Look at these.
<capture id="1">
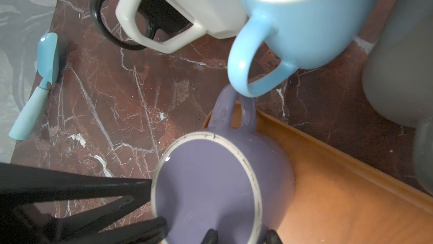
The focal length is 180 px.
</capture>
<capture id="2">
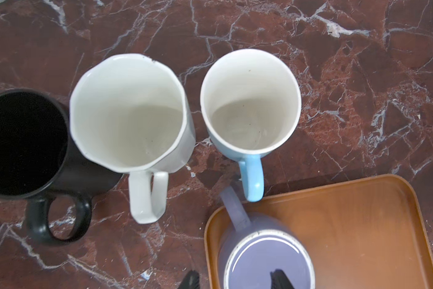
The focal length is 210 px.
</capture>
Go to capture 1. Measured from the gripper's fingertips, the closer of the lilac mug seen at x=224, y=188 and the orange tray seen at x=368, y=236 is the lilac mug.
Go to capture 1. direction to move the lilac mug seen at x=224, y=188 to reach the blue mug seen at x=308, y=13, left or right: right
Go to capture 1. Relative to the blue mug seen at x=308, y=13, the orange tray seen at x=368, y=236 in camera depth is farther.
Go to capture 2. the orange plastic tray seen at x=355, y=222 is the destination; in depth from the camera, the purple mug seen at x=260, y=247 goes farther
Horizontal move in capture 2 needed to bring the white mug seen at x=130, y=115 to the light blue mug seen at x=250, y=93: right.
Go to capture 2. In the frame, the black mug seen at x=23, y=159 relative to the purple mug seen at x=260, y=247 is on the left.
